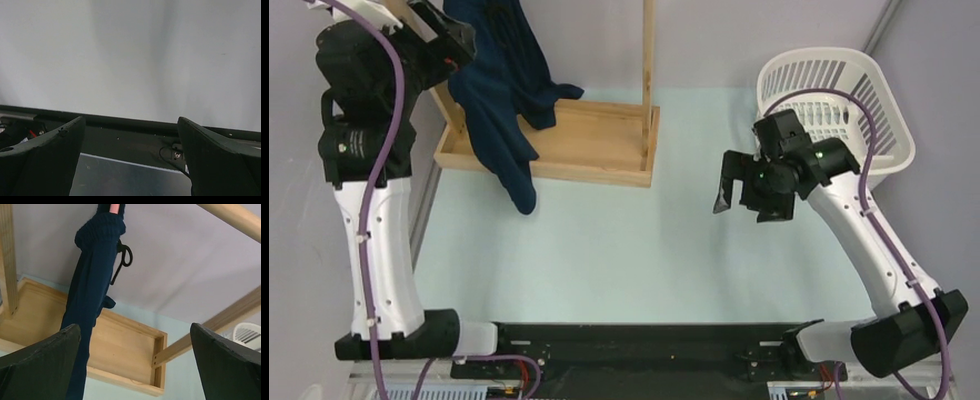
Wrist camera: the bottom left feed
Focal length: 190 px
Check: the shorts seen at (89, 304) nearer than 7 inches to camera?
[A] No [B] Yes
[A]
From where the camera stands, is point (174, 295) or point (64, 371) closer?
[A] point (174, 295) [B] point (64, 371)
[B]
which is deeper point (135, 365) or point (61, 206)
[A] point (61, 206) [B] point (135, 365)
[B]
